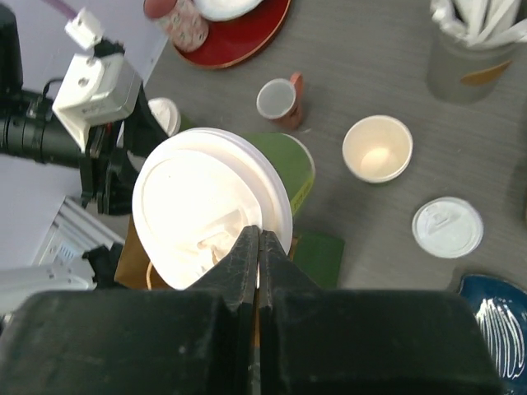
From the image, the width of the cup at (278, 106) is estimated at 0.074 m.
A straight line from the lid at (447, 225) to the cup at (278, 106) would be 0.324 m long.
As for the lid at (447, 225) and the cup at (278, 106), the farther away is the cup.
